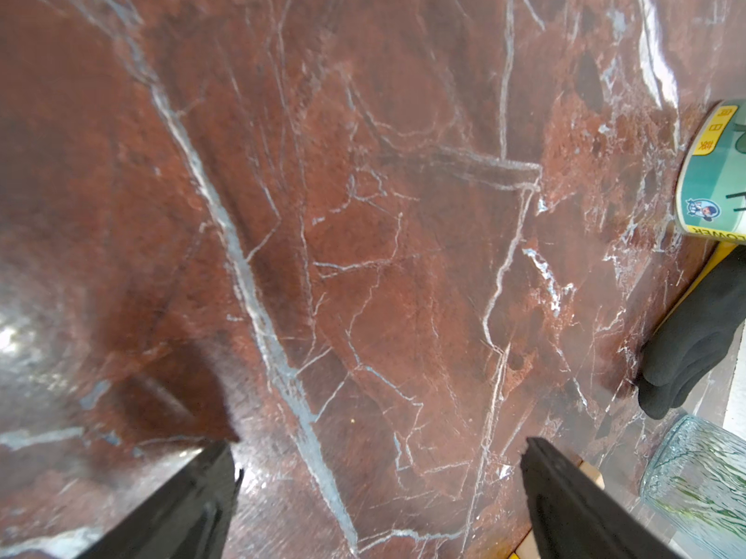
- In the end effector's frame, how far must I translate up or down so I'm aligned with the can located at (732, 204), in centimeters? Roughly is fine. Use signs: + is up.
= 4
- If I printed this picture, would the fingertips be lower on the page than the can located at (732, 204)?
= yes
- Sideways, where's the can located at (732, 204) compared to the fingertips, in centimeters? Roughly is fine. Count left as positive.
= -21
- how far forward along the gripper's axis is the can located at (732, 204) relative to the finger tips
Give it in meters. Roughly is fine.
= 0.12
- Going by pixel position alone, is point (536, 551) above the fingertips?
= no
